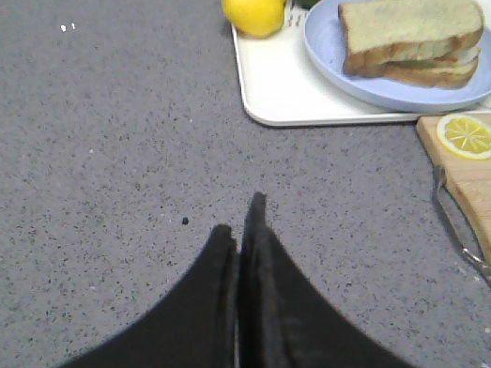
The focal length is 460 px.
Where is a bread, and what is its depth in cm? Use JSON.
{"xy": [425, 24], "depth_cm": 48.5}
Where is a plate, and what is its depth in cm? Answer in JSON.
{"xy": [323, 32], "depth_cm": 56.1}
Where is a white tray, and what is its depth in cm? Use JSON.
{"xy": [285, 93], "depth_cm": 49.7}
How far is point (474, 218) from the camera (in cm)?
38.0
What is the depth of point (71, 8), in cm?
59.7
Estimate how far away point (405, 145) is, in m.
0.45
